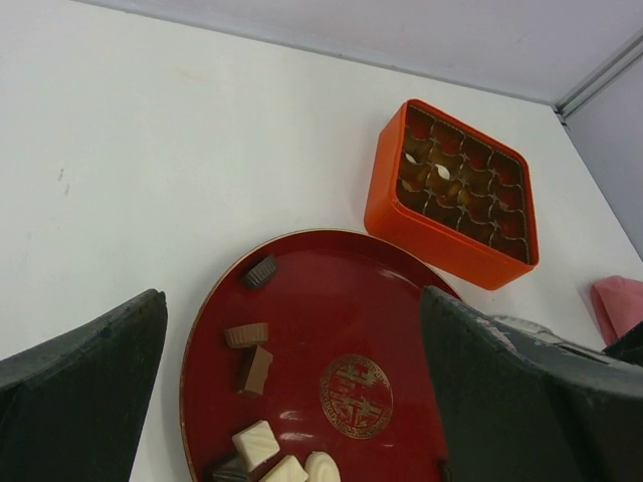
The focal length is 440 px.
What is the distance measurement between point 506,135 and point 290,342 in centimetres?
52.4

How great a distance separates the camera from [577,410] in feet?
0.222

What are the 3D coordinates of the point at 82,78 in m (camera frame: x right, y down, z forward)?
(-0.238, -0.162, 0.418)

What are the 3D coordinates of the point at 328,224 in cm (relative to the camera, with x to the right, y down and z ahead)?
(0.6, -1.7, 45.5)

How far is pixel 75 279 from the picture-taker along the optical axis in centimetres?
32.3

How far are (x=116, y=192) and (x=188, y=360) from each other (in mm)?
168

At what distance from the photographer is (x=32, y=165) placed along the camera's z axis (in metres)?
0.352

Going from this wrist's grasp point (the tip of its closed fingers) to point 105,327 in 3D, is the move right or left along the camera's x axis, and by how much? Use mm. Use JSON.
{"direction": "left", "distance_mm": 42}

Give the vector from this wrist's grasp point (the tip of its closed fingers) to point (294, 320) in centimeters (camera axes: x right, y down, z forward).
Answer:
(-1.3, 5.1, 23.0)

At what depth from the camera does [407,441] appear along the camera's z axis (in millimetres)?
368

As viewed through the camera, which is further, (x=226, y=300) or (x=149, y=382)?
(x=226, y=300)

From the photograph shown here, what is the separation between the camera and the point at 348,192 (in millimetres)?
490

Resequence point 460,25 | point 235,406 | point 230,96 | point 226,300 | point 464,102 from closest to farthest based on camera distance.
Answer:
1. point 235,406
2. point 226,300
3. point 230,96
4. point 460,25
5. point 464,102

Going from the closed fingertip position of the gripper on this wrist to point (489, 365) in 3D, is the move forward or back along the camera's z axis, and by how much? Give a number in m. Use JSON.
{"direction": "back", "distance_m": 0.052}

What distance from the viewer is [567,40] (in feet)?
2.362

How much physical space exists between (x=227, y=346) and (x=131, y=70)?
31.3 cm

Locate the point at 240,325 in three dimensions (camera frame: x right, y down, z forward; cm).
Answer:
(-6.7, 7.0, 35.4)

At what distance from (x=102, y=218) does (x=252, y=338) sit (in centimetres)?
16.3

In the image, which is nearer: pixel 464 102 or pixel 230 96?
pixel 230 96

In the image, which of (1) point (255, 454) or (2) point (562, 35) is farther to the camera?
(2) point (562, 35)

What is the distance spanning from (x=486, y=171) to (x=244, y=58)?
0.328m

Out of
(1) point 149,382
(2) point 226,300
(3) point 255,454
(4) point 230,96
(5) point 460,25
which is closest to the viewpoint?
(1) point 149,382

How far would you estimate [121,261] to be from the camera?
0.344 m

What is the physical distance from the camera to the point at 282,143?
486 millimetres

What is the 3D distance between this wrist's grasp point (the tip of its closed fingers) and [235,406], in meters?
0.210

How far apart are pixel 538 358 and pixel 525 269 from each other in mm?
417

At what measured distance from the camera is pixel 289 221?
1.430 feet
